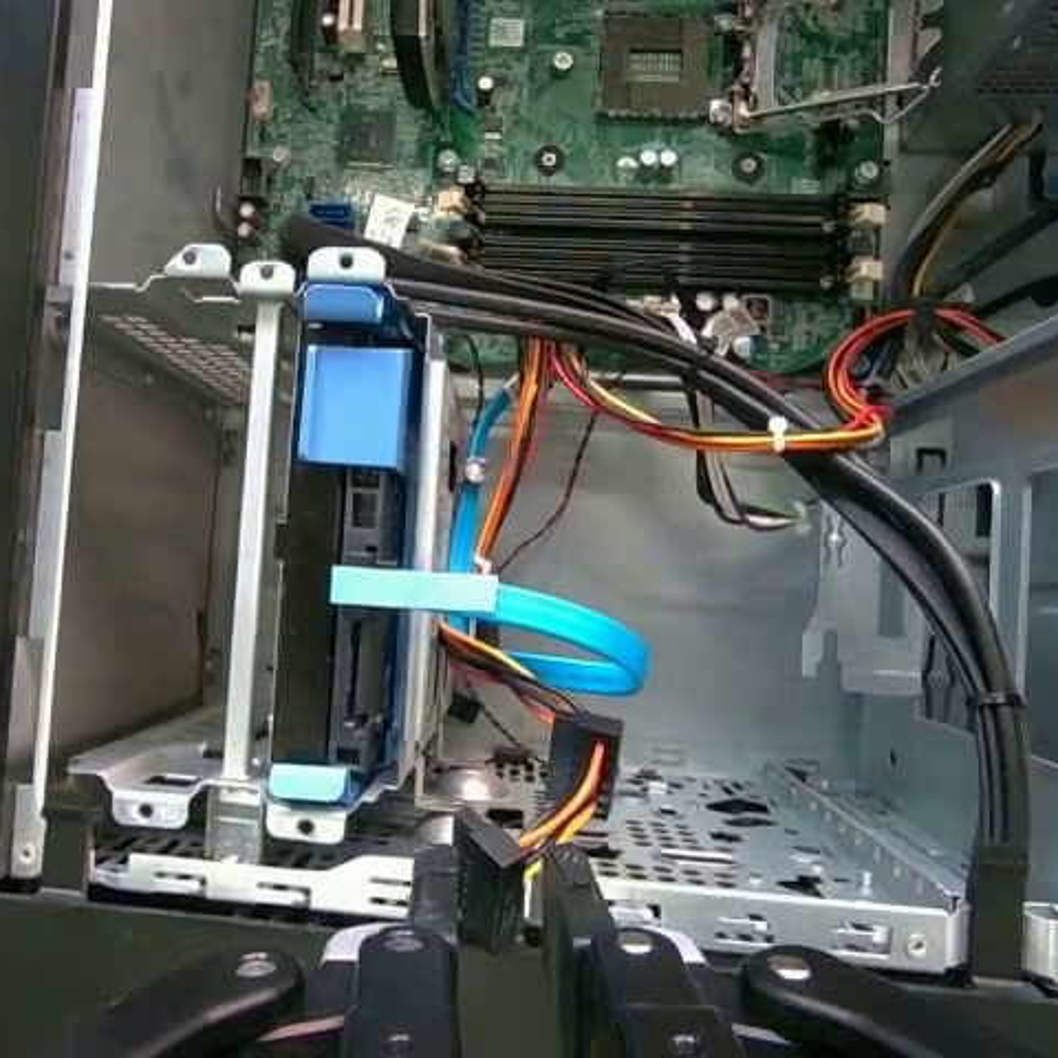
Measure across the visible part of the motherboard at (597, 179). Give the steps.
Actual span ≈ 24.1 cm
Endpoints: (245, 170), (881, 188)
Span in the image = sqrt((881 - 245)^2 + (188 - 170)^2) = 636 px
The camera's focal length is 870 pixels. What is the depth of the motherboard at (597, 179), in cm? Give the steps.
Distance = focal length * actual span / span in the image = 870 * 24.1 / 636 = 33.0 cm
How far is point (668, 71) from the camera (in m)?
0.331
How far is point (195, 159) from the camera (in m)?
0.305
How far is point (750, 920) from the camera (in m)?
0.169
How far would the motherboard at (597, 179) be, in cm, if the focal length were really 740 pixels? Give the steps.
Distance = focal length * actual span / span in the image = 740 * 24.1 / 636 = 28.0 cm
